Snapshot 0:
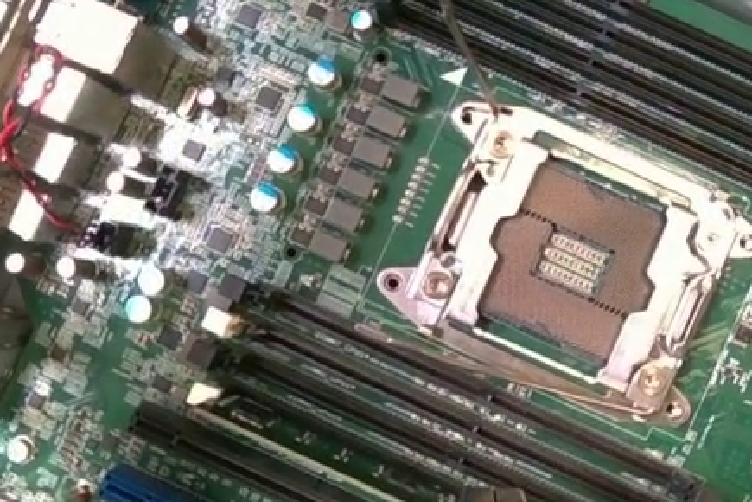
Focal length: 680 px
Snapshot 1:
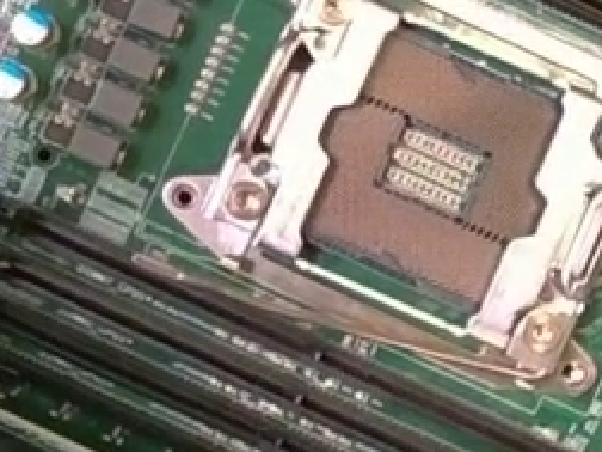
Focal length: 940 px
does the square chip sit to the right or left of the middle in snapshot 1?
right

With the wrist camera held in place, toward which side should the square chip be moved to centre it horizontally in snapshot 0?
left

